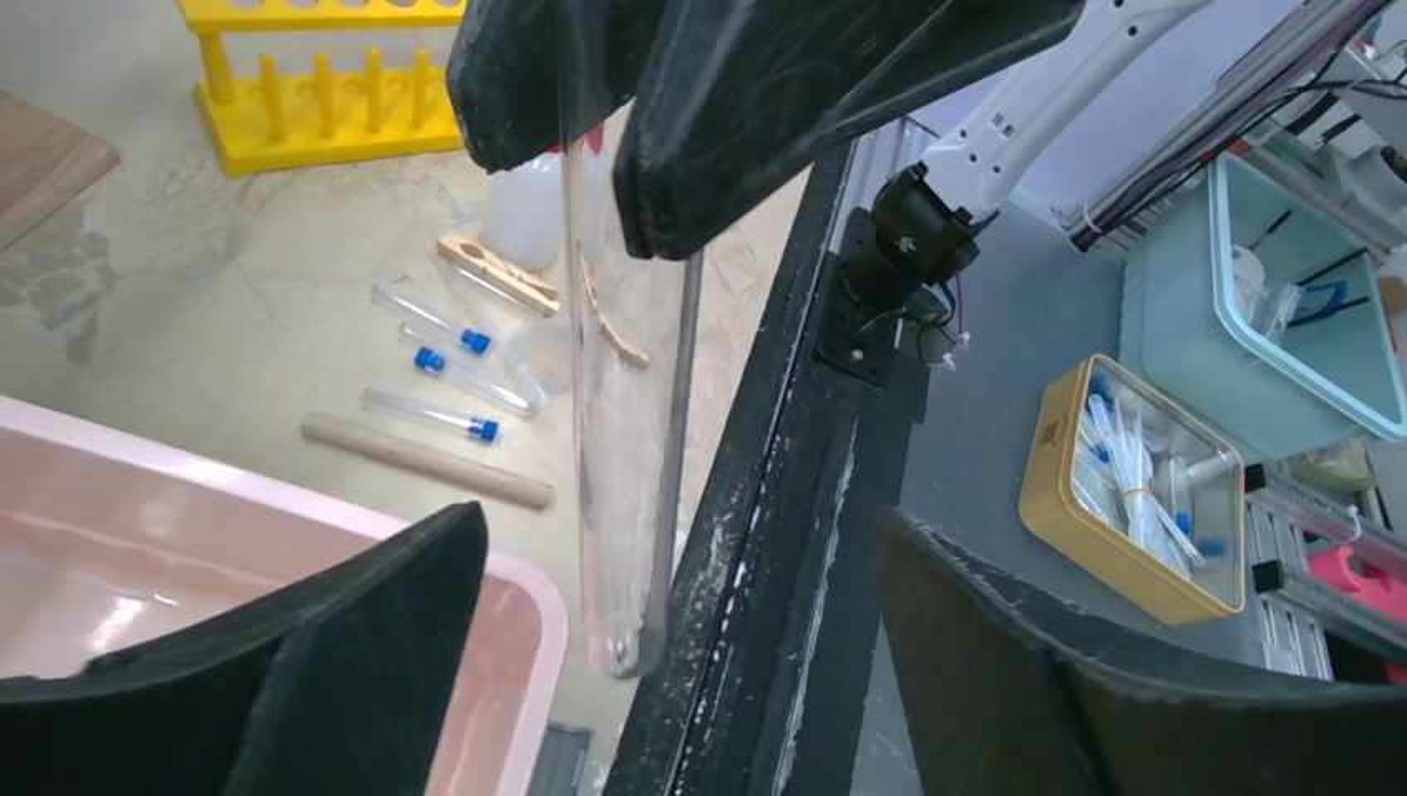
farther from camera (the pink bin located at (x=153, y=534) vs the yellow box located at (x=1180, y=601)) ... The yellow box.
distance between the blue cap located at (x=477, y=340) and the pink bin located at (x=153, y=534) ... 8.5 inches.
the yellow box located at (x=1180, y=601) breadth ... 8.4 inches.
